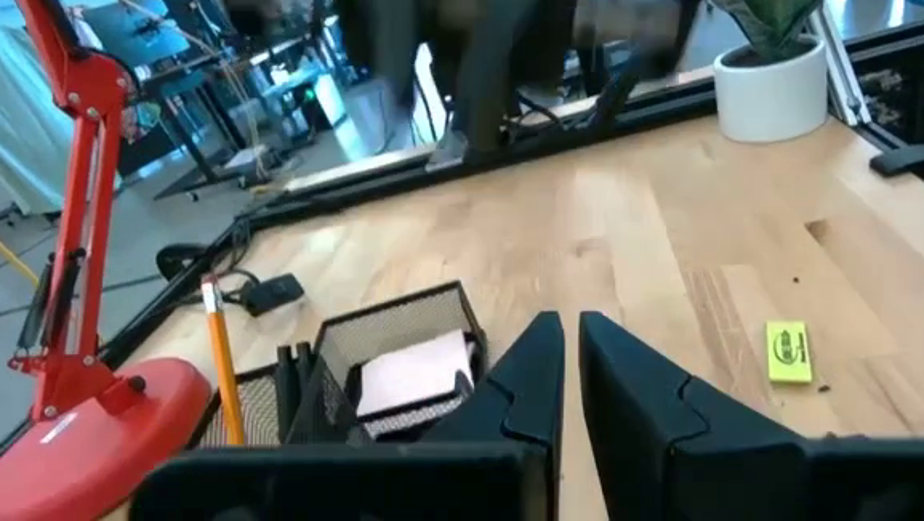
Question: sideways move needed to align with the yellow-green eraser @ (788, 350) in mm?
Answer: Right: 137 mm

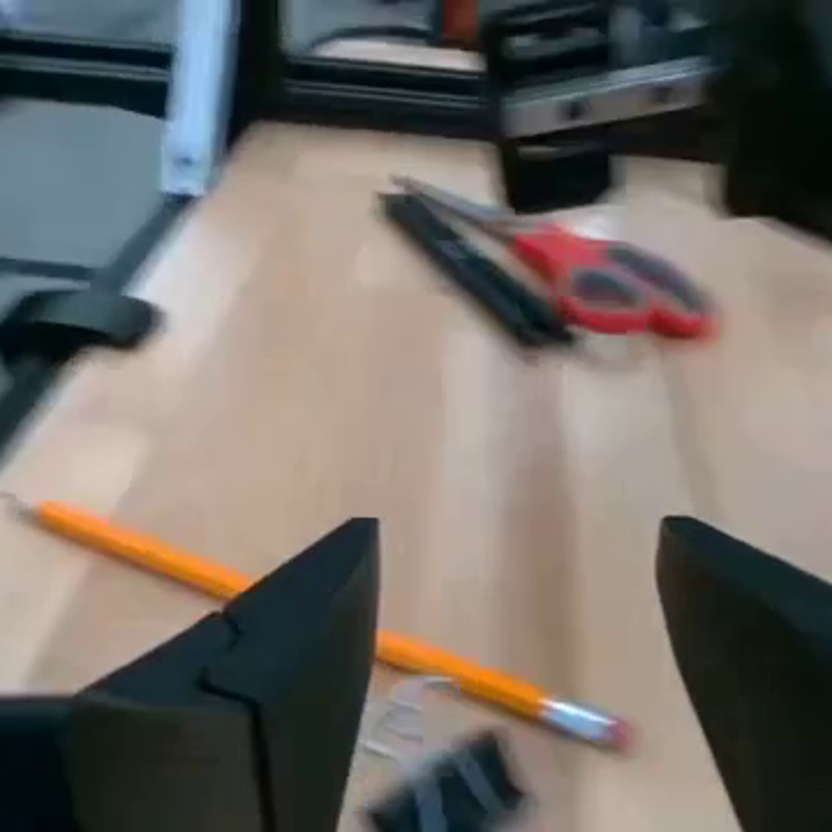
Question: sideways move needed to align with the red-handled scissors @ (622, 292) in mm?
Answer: Right: 64 mm

